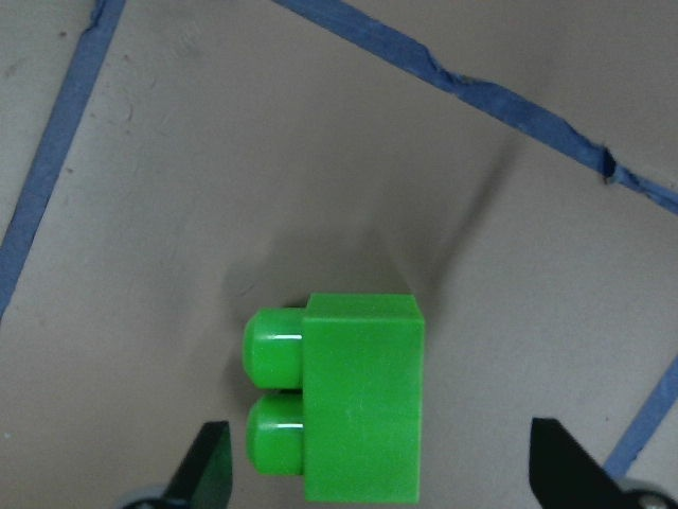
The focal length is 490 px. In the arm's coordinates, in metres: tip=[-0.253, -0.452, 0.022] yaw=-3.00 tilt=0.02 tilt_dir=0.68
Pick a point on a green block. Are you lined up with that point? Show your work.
Green block: pixel (350, 349)
Where the gripper would land: (377, 432)
Gap right in the picture ≈ -0.008 m
Gap up in the picture ≈ 0.030 m
Picture right, in the arm's axes = (cos(yaw), sin(yaw)) = (cos(-3.00), sin(-3.00)) = (-0.990, -0.141)
Picture up, in the arm's axes = (-sin(yaw), cos(yaw)) = (0.141, -0.990)
Move = gap right × picture right + gap up × picture up = -0.008 × (-0.990, -0.141) + 0.030 × (0.141, -0.990) = (0.012, -0.029) m
Target = tip + move = (-0.253, -0.452) + (0.012, -0.029) = (-0.241, -0.481) m
Distance to move = √(0.012² + (-0.029)²) = 0.031 m
Lined up (within 0.02 m)? 0.031 ≥ 0.02, so no
